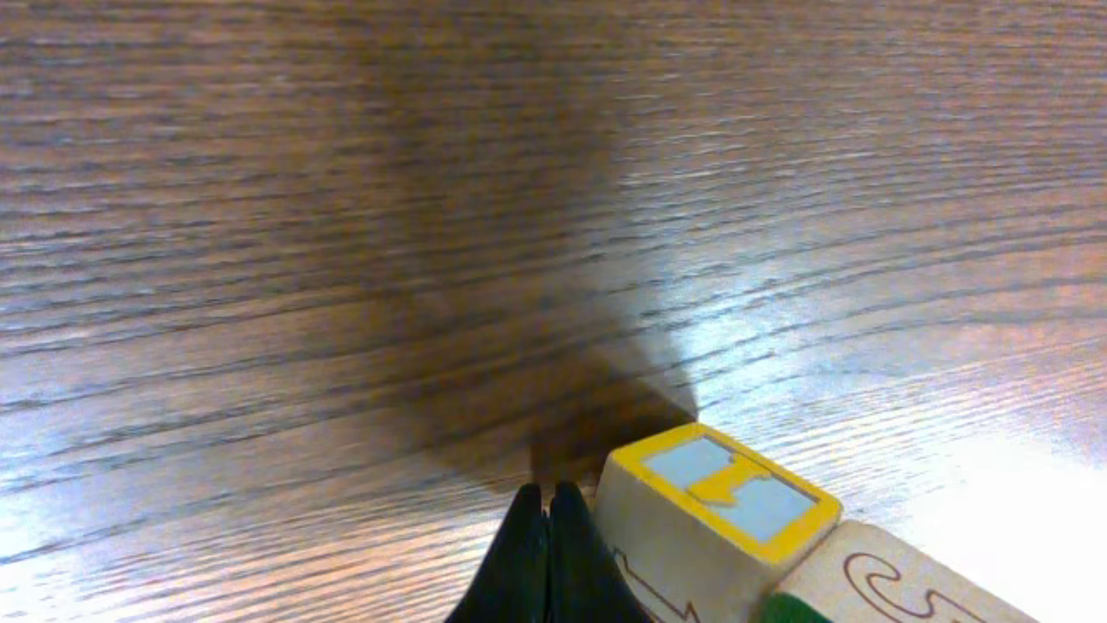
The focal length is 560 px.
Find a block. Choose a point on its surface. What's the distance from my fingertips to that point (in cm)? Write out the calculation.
Where the fingertips would meet: at (548, 512), depth ≈ 9.5 cm
Block: at (713, 520), depth ≈ 8.1 cm
Ahead = object depth - fingertip depth = 8.1 - 9.5 = -1.4 cm
Right of the fingertips ≈ 2.4 cm
Down from the fingertips ≈ -0.4 cm
Distance = sqrt(ahead^2 + right^2 + down^2) = sqrt((-1.4)^2 + 2.4^2 + (-0.4)^2) = 2.8 cm
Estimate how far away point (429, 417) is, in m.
0.090
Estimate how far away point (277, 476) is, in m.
0.083
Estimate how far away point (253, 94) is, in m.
0.066
